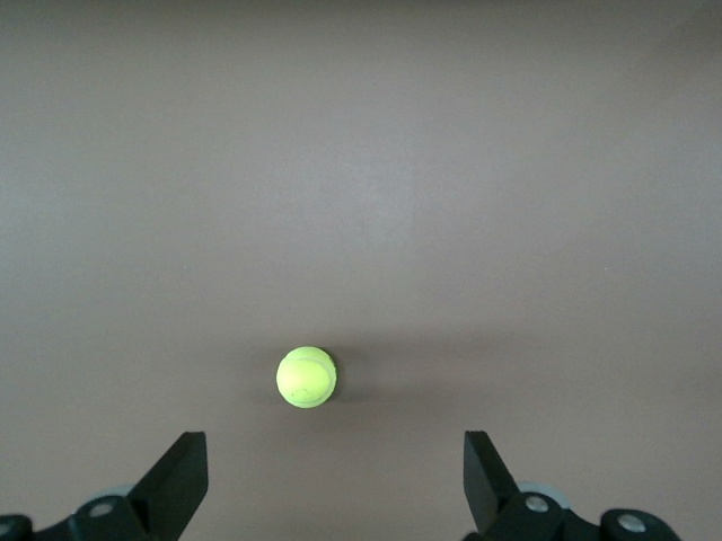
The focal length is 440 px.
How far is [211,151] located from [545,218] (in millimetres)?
368

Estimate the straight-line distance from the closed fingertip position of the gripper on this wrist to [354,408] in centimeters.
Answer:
35.1

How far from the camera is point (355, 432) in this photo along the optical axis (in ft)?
1.663

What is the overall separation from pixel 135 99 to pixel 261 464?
1.421 ft

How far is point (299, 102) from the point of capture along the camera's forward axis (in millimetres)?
463

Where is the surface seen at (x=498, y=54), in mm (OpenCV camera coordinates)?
(140, -232, 456)

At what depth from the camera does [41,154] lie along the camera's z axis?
47.4 centimetres

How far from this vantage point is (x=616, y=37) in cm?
45.4

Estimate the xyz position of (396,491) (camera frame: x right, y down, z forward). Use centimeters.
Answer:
(3.8, 25.6, 51.4)

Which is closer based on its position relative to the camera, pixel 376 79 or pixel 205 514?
pixel 376 79

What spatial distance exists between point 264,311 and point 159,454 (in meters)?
0.213

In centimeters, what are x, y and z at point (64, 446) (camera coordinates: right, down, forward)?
(-35.0, 20.1, 50.6)

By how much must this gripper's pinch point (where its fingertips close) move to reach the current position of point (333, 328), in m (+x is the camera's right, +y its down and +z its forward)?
(-0.024, -0.003, 0.325)

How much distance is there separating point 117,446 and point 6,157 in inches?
13.68

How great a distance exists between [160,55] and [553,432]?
1.973 ft

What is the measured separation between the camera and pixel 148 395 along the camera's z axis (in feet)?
1.641

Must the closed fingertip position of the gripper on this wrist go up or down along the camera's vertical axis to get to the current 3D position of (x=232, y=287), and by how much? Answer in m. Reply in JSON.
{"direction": "up", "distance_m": 0.048}

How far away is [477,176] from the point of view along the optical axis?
466mm

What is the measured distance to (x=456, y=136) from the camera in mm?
463

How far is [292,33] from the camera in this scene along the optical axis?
457mm

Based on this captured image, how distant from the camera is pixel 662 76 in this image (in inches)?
17.96

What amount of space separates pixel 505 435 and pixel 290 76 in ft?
1.526

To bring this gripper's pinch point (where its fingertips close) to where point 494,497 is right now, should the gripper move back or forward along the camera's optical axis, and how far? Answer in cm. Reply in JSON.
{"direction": "back", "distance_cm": 5.0}
